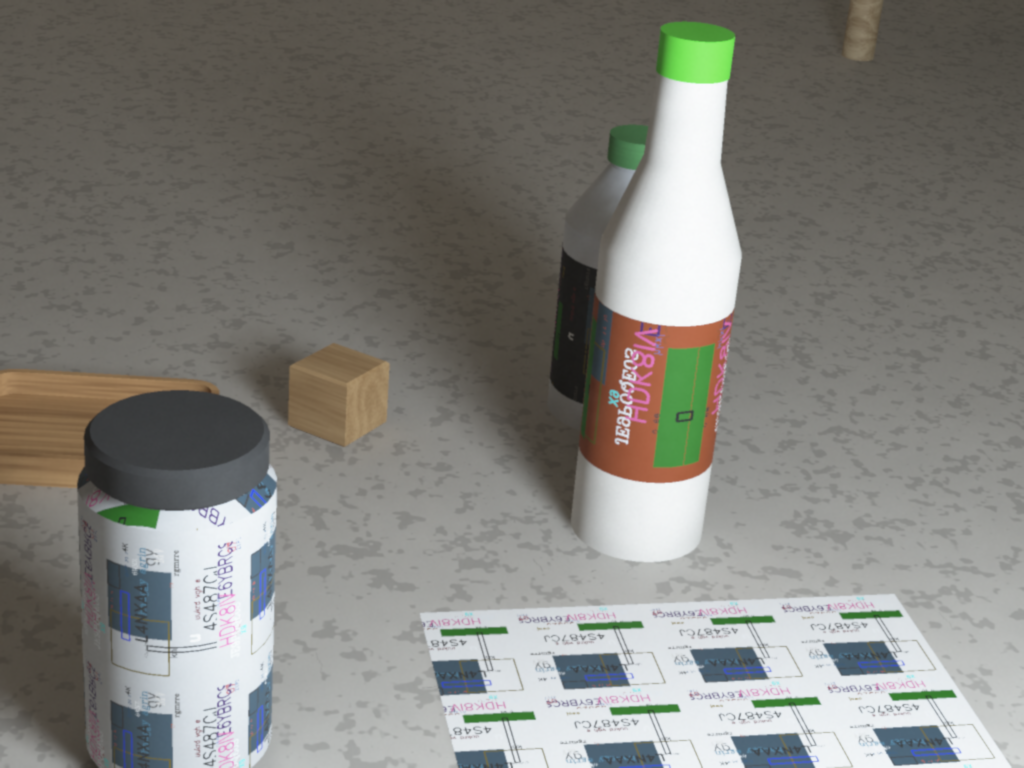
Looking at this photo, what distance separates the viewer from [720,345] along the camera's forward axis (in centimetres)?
76.4

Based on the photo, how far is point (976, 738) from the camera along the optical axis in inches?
27.53

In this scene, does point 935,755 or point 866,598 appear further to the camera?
point 866,598

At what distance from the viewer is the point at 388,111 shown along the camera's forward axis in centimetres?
134.4

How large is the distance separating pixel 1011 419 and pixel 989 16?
906 millimetres

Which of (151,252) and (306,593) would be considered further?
(151,252)

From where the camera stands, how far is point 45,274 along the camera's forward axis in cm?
102.8

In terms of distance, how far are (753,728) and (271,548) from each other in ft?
0.679

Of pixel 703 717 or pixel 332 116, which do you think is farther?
pixel 332 116

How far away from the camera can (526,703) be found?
69.7 centimetres

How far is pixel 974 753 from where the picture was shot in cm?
69.0

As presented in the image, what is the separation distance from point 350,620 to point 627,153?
267 millimetres

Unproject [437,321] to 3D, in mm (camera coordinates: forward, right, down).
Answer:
(1012, -42, -35)

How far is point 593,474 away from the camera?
31.17 inches

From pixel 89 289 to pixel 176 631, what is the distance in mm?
457

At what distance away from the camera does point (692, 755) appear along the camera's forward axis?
0.676 metres

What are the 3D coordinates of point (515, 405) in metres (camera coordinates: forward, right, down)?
(0.926, 0.002, 0.011)
